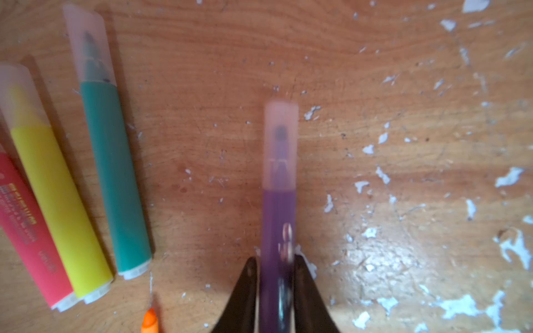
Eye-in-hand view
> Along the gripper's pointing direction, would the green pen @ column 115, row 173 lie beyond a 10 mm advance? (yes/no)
yes
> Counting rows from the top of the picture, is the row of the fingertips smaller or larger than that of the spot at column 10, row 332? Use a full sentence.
The row number is smaller for the fingertips.
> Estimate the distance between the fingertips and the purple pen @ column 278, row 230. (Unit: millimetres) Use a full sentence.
Right now, the purple pen @ column 278, row 230 is 21 mm from the gripper tips.
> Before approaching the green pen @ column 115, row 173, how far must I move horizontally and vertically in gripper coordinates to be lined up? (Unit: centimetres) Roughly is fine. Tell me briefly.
You'd move 8 cm left and 4 cm up.
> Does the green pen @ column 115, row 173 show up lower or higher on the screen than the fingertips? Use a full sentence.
The green pen @ column 115, row 173 is higher in the photo.
